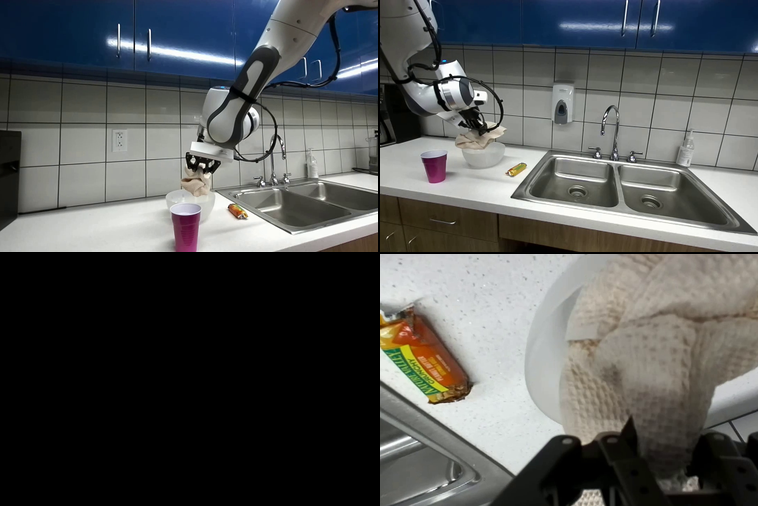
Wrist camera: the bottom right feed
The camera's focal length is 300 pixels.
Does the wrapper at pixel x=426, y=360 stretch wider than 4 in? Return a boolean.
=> False
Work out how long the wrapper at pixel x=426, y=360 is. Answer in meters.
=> 0.108 m.
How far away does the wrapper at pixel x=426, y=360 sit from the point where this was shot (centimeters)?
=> Roughly 26.2 cm.
